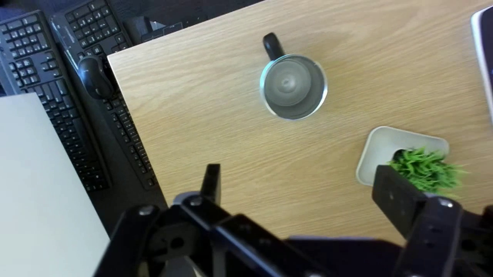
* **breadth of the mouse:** 5.2 centimeters
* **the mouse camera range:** 61.4 centimeters
